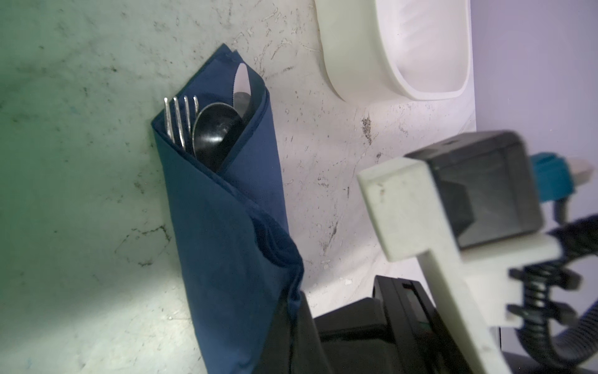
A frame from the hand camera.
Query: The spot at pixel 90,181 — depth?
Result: 10.6 cm
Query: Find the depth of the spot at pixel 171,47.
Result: 12.7 cm
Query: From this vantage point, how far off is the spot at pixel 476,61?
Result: 44.9 cm
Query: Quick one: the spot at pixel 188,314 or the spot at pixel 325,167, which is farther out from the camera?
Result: the spot at pixel 325,167
